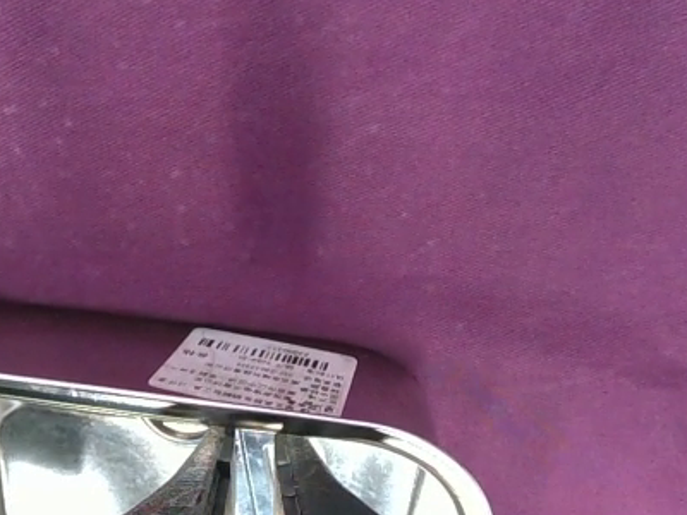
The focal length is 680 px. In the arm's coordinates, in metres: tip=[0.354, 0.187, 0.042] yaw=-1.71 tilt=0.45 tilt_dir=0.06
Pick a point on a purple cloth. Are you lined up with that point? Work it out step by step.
Purple cloth: pixel (500, 157)
Spot straight below the gripper: (265, 386)
Offset right in the picture ≈ 0.049 m
Offset up in the picture ≈ 0.058 m
Picture right, in the arm's axes = (cos(yaw), sin(yaw)) = (cos(-1.71), sin(-1.71)) = (-0.139, -0.990)
Picture up, in the arm's axes = (-sin(yaw), cos(yaw)) = (0.990, -0.139)
Move = offset right * picture right + offset up * picture up = 0.049 * (-0.139, -0.990) + 0.058 * (0.990, -0.139) = (0.051, -0.057) m
Goal = tip + move = (0.354, 0.187) + (0.051, -0.057) = (0.405, 0.130) m
Distance to move = sqrt(0.051^2 + (-0.057)^2) = 0.076 m
Lined up (within 0.02 m)? 0.076 >= 0.02, so no
